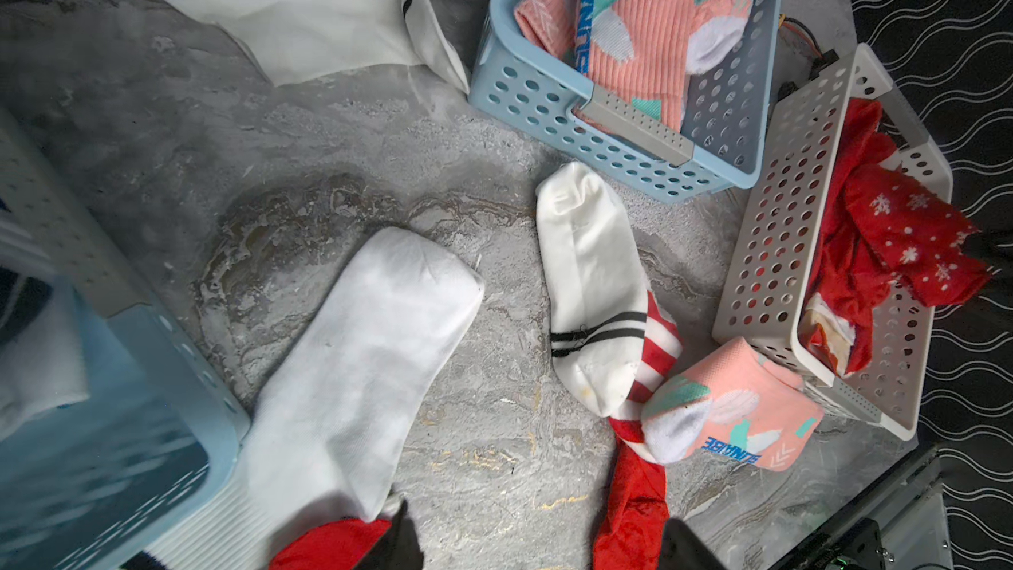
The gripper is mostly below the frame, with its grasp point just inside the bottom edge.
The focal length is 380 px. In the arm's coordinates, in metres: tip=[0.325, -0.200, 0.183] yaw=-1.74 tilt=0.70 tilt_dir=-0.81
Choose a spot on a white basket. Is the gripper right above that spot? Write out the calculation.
White basket: at (769, 261)
Where the gripper would land: (421, 428)
Gap right in the picture ≈ 0.284 m
Gap up in the picture ≈ 0.121 m
Picture right, in the arm's axes = (cos(yaw), sin(yaw)) = (cos(-1.74), sin(-1.74)) = (-0.168, -0.986)
Picture up, in the arm's axes = (-sin(yaw), cos(yaw)) = (0.986, -0.168)
Move = gap right × picture right + gap up × picture up = 0.284 × (-0.168, -0.986) + 0.121 × (0.986, -0.168) = (0.072, -0.300) m
Goal = tip + move = (0.325, -0.200) + (0.072, -0.300) = (0.397, -0.500) m
Length of the move = √(0.072² + (-0.300)²) = 0.309 m
Lined up (within 0.02 m)? 0.309 ≥ 0.02, so no
